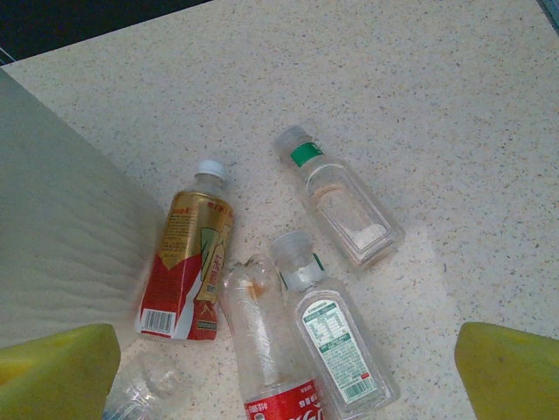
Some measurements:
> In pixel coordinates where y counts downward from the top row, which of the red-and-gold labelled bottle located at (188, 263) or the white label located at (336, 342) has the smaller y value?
the red-and-gold labelled bottle
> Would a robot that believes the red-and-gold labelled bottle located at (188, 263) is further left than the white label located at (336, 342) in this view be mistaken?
no
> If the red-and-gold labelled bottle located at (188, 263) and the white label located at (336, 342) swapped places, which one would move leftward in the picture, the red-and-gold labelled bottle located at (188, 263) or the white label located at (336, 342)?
the white label
